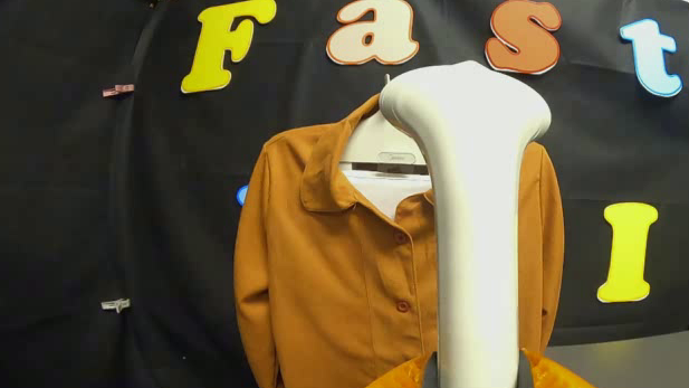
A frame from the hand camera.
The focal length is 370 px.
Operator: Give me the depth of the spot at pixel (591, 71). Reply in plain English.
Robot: The camera is 74.5 centimetres from the spot at pixel (591, 71).
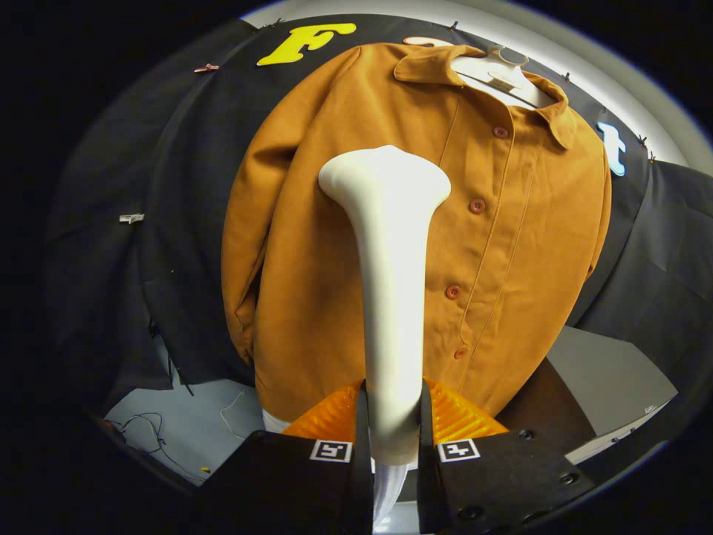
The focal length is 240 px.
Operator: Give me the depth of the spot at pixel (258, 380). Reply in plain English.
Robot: The camera is 25.8 centimetres from the spot at pixel (258, 380).
